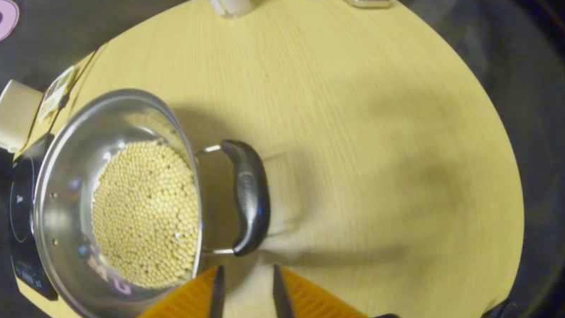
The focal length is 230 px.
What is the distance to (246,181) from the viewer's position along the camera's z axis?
0.127 metres

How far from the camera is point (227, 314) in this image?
170 mm

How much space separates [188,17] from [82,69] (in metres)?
0.343

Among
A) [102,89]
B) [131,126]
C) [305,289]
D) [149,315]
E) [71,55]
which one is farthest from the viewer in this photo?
[71,55]

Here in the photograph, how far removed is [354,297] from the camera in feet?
0.531

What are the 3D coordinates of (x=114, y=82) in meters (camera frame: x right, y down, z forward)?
(-0.300, -0.172, 0.316)

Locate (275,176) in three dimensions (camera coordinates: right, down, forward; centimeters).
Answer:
(-0.6, 1.8, 21.0)

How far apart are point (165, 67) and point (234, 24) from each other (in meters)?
0.132

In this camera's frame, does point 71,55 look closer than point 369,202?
No

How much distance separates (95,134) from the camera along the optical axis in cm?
20.2

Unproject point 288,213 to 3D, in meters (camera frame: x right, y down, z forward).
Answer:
(0.006, 0.055, 0.197)

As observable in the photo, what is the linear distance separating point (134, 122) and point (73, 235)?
0.192 meters

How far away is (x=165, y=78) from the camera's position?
0.283 meters

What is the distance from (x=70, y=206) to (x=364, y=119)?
373 mm

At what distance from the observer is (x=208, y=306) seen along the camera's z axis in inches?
3.32

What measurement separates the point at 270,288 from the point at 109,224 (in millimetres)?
209

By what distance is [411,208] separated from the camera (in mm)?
180

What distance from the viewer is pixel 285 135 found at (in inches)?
8.71

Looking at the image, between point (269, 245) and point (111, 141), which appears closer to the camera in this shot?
point (269, 245)

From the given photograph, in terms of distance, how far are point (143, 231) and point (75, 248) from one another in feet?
0.388

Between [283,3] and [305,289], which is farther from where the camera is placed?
[283,3]

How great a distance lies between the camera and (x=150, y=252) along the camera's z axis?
7.57 inches

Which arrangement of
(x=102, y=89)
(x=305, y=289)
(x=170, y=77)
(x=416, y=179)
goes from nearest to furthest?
(x=305, y=289) → (x=416, y=179) → (x=170, y=77) → (x=102, y=89)
